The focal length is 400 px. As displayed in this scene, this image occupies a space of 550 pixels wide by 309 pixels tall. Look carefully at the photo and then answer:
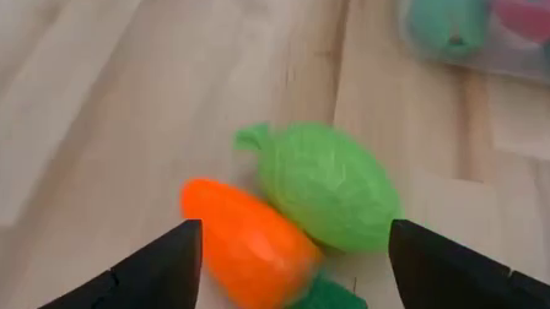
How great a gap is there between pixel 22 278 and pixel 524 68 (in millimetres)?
289

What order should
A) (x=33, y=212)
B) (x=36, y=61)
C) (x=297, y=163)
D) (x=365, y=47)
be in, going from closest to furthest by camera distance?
(x=297, y=163) → (x=33, y=212) → (x=36, y=61) → (x=365, y=47)

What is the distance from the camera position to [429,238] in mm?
93

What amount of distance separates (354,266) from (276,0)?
0.19m

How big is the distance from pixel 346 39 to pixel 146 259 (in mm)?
225

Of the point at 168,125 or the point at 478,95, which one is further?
the point at 478,95

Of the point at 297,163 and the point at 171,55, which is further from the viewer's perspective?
the point at 171,55

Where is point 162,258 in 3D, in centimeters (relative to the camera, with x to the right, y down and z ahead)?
(-2.2, 2.1, 7.8)

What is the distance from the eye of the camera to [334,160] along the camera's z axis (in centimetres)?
16.3

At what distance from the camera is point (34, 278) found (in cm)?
16.8

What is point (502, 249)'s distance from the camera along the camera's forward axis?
0.20 metres

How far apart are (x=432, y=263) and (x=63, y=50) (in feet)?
0.79

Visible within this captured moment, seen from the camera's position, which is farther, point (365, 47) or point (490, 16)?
point (365, 47)

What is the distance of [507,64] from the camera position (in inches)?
9.61

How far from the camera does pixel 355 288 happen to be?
0.18 metres

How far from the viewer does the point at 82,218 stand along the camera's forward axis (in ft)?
0.60

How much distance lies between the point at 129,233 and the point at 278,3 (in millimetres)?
187

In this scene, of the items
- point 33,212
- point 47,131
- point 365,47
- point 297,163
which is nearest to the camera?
point 297,163

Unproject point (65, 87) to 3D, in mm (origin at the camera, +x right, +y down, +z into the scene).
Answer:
(-120, -38, 225)

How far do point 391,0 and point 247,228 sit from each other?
222 mm

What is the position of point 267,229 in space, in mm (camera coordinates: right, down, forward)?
(-3, 29, 151)

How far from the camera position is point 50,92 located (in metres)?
0.22

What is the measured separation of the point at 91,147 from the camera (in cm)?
20.5
